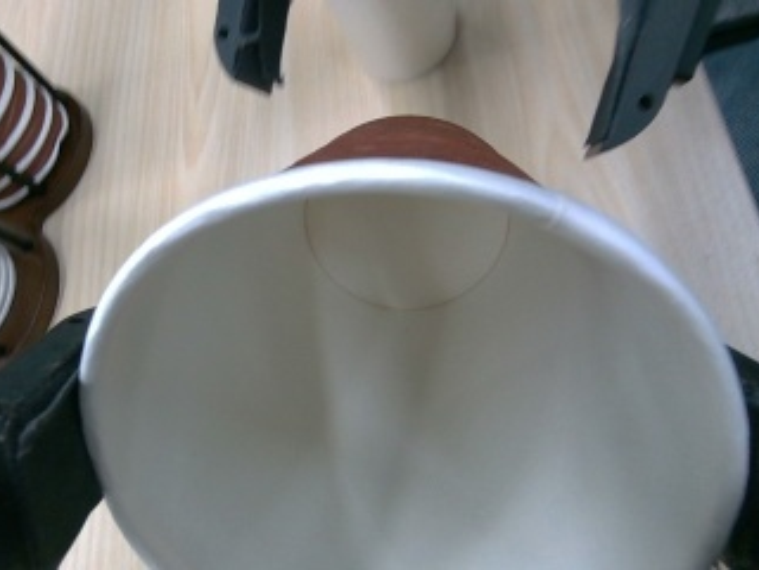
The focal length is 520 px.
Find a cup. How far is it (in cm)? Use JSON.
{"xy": [409, 374], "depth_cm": 13.3}
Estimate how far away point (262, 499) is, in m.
0.092
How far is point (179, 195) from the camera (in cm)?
29.7
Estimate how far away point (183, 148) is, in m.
0.308
